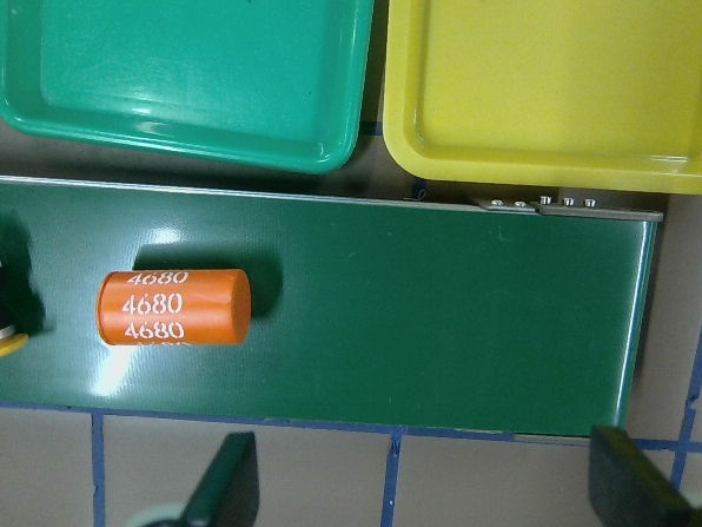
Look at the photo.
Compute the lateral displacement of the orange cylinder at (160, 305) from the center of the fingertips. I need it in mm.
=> left: 142 millimeters
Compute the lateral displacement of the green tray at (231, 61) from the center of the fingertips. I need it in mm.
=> left: 119 millimeters
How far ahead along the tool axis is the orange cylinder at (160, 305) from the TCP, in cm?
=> 16.5 centimeters
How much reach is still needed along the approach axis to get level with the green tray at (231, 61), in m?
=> 0.246 meters
